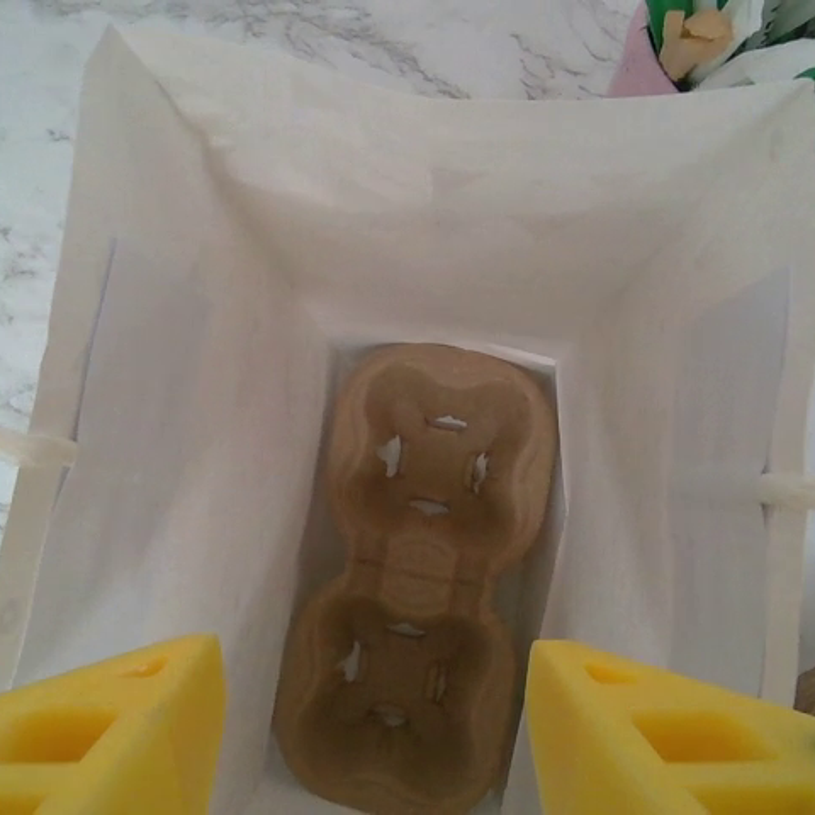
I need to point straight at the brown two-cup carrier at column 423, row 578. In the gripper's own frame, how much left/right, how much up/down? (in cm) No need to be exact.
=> Go 2 cm to the right and 13 cm down.
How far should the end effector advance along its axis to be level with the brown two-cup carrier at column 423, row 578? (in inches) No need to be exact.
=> 7 in along the approach axis.
